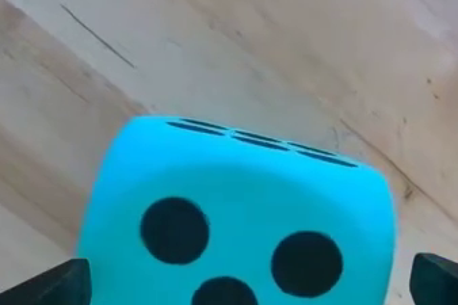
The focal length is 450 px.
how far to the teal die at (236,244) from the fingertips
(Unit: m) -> 0.011 metres
